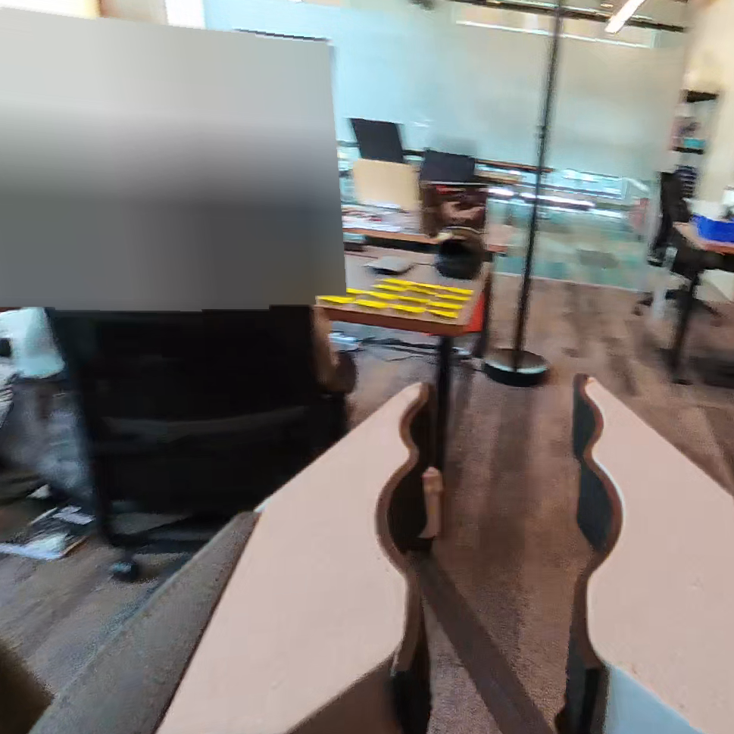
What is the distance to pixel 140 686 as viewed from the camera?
0.238ft

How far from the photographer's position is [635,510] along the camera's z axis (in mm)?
85

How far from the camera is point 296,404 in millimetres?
1345

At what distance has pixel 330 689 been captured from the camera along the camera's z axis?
0.07 metres

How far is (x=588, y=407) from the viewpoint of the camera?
0.11 metres

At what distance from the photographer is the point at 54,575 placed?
1.88 meters

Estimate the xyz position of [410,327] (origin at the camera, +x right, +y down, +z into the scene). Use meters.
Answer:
(0.124, -0.088, 1.556)

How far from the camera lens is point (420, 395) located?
0.13 m

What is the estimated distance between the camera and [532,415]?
2861 mm

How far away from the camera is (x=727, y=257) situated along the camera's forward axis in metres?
3.09
